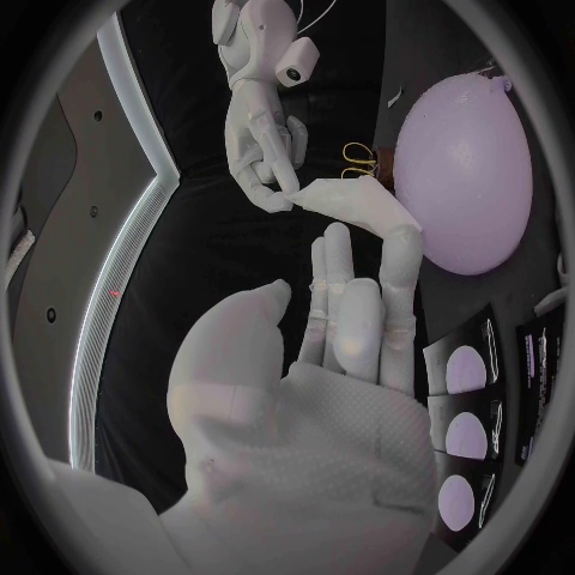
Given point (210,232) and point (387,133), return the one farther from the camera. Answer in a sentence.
As for point (210,232) and point (387,133), the farther away is point (210,232).
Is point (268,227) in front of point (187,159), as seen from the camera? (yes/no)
Yes
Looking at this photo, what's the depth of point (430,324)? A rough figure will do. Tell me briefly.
The image puts point (430,324) at a depth of 251 mm.
